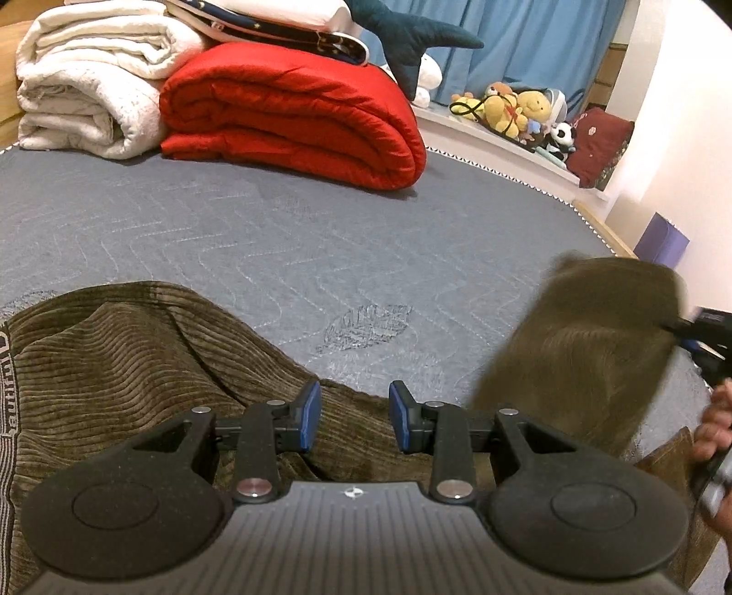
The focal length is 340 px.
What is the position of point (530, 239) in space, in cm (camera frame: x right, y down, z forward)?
(42.6, -17.2, 75.9)

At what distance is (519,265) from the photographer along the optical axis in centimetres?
62.6

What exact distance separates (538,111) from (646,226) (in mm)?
737

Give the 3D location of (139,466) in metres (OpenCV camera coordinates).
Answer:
(-0.049, 0.035, 0.061)

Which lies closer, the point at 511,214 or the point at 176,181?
the point at 176,181

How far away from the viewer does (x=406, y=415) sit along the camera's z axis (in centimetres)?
11.2

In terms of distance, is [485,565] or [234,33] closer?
[485,565]

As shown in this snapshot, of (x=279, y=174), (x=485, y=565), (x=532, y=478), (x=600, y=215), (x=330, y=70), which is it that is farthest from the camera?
(x=600, y=215)

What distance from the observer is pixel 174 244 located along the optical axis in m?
0.415

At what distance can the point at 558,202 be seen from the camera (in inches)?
48.12

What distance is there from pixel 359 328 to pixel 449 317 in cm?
12.9

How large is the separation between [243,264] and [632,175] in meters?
1.840

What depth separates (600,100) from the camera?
1.441 metres

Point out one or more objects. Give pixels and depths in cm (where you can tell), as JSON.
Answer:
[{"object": "grey mattress", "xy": [274, 228], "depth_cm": 50.1}, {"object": "olive-brown corduroy pants", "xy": [114, 357]}, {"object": "shark plush", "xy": [411, 41], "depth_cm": 62.9}, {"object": "folded red quilt", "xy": [293, 119], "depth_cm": 59.0}]

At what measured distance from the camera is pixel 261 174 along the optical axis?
648mm

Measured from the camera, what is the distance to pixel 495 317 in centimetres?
46.6

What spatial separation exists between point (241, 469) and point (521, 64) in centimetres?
235.8

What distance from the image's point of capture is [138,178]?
1.780 feet
